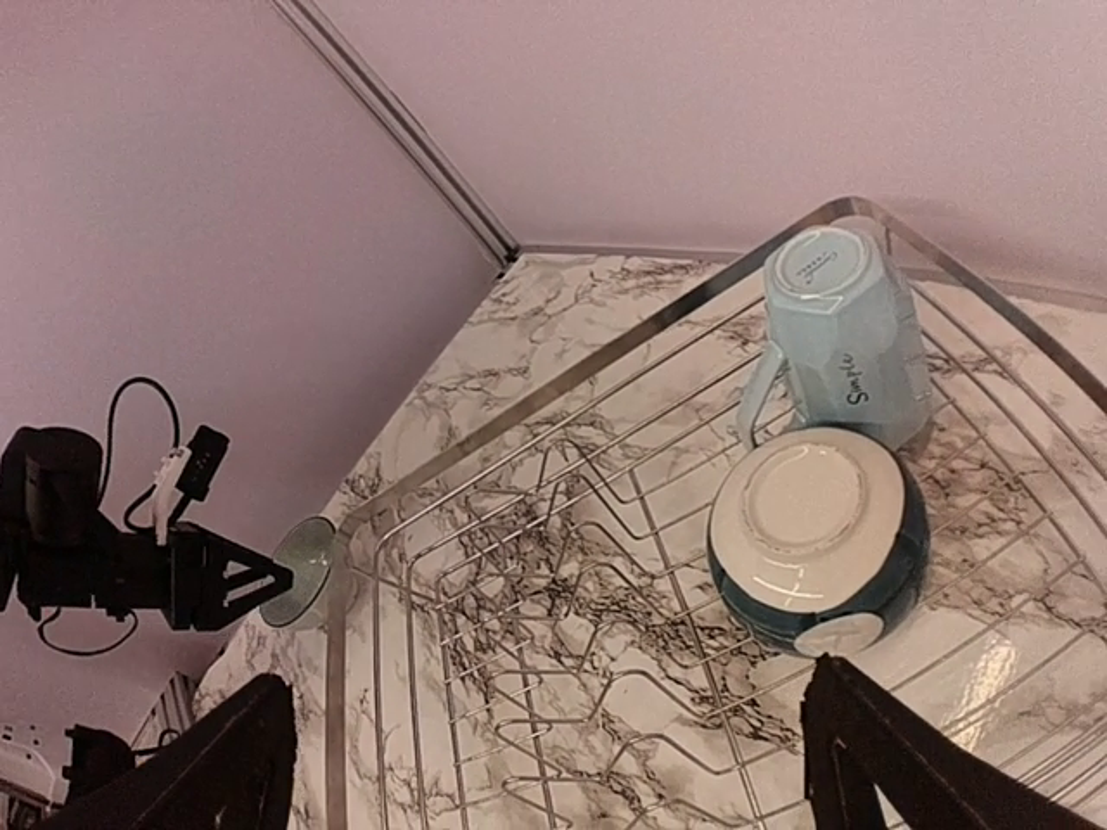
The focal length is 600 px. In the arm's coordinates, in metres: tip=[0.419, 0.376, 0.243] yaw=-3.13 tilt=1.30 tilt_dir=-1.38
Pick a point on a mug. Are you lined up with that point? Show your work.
Mug: pixel (843, 344)
Going straight down, the gripper lands at: (798, 799)
Offset right in the image ≈ 0.090 m
Offset up in the image ≈ 0.159 m
Image right, in the arm's axes = (cos(yaw), sin(yaw)) = (cos(-3.13), sin(-3.13)) = (-1.000, -0.012)
Image up, in the arm's axes = (-sin(yaw), cos(yaw)) = (0.012, -1.000)
Move = offset right × image right + offset up × image up = 0.090 × (-1.000, -0.012) + 0.159 × (0.012, -1.000) = (-0.088, -0.160) m
Goal = tip + move = (0.419, 0.376) + (-0.088, -0.160) = (0.331, 0.216) m
Length of the move = √((-0.088)² + (-0.160)²) = 0.183 m
Lined up (within 0.02 m)? 0.183 ≥ 0.02, so no
